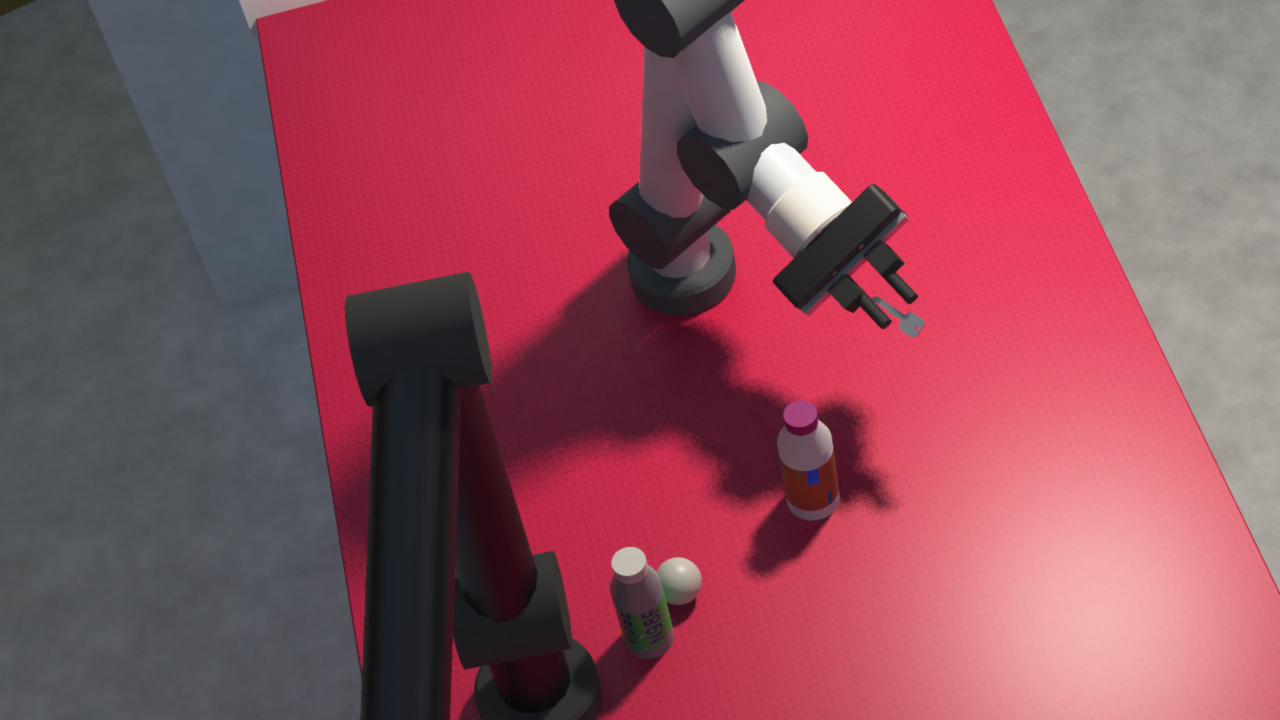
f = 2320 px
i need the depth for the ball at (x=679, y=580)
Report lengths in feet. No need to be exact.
7ft

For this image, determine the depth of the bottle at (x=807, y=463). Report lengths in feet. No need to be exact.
7ft

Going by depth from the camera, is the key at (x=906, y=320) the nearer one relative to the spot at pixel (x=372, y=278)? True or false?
true

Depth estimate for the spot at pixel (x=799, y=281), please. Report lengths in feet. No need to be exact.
7ft

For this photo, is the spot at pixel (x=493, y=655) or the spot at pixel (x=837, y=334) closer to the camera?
the spot at pixel (x=493, y=655)

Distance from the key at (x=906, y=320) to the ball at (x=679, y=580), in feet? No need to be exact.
1ft

